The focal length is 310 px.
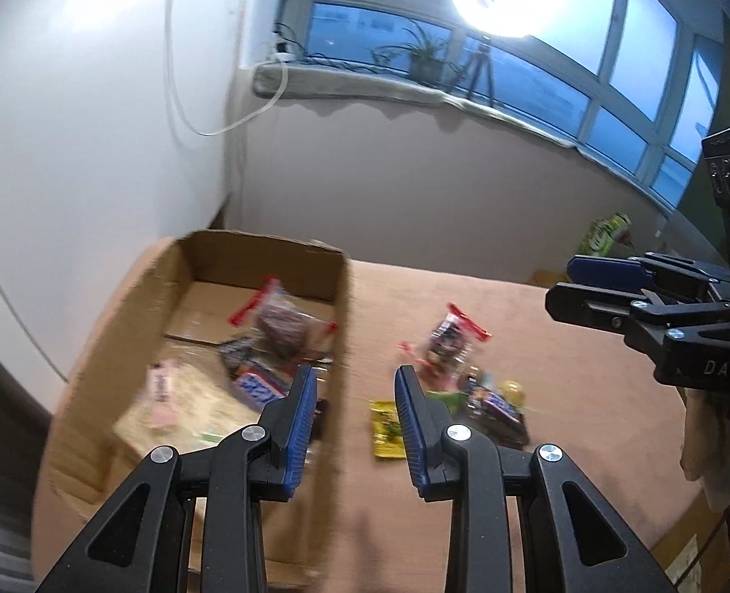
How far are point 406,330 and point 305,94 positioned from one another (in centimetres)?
56.2

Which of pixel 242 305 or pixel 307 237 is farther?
pixel 307 237

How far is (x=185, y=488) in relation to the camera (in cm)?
5.9

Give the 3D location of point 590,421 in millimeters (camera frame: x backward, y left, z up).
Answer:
(-261, -256, -141)

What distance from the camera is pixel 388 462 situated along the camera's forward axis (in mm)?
208

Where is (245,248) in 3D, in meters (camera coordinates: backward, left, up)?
(-0.277, 0.113, 0.046)

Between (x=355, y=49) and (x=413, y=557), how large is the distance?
1532 millimetres

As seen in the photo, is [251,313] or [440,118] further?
[440,118]

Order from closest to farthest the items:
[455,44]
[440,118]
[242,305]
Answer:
[242,305], [440,118], [455,44]

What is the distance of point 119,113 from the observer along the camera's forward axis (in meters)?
0.210

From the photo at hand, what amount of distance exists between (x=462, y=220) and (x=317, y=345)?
68.9 cm

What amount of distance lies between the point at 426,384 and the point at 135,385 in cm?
24.9

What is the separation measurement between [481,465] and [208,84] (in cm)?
62.2

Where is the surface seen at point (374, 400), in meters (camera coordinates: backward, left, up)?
(-0.246, -0.008, -0.086)

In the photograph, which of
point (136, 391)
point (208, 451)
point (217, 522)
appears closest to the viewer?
point (217, 522)

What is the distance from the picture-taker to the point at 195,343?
0.791 ft

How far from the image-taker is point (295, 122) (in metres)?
0.607

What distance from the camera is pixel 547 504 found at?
0.049 meters

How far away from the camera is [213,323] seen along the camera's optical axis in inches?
10.19

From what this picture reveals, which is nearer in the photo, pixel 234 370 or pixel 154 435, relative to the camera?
pixel 154 435

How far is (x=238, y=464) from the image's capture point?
0.064m

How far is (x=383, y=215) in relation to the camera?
2.592 ft

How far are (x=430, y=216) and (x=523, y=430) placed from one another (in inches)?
25.91
